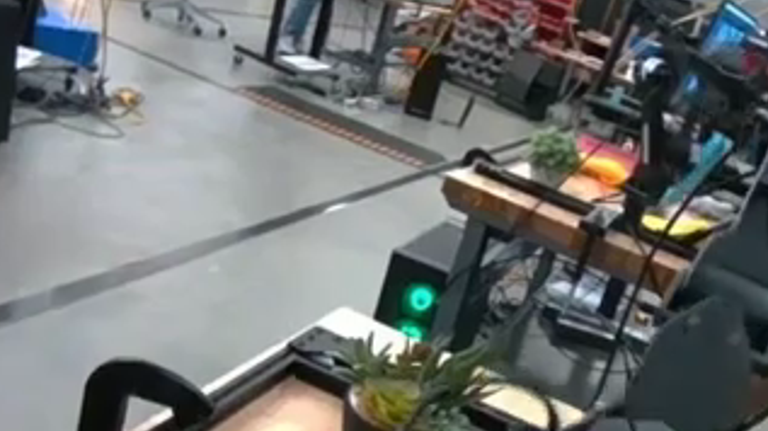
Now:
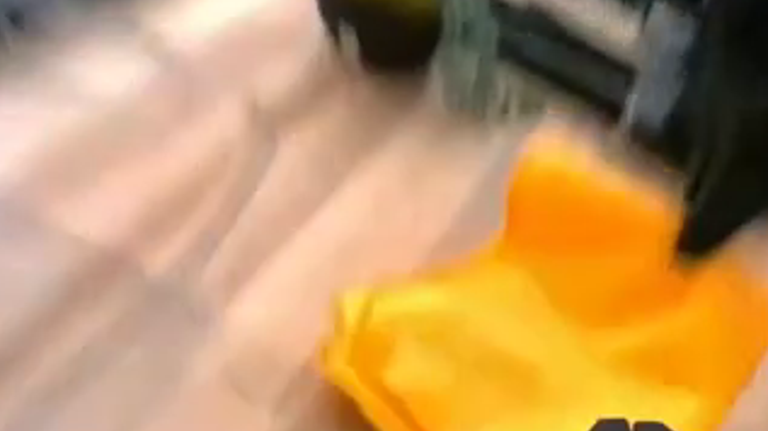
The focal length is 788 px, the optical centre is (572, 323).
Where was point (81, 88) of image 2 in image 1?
out of view
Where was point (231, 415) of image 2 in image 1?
out of view
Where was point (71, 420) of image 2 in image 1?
out of view
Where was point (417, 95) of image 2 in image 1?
out of view
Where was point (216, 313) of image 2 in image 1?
out of view
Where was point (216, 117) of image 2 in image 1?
out of view
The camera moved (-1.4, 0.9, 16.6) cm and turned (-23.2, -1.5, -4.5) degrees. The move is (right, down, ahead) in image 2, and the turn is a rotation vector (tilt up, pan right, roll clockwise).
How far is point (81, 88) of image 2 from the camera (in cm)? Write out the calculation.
Match in image 1: out of view, so can't triangulate
Depth ≈ 39.8 cm
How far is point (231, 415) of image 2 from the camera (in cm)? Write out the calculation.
Match in image 1: out of view, so can't triangulate
Depth ≈ 31.6 cm
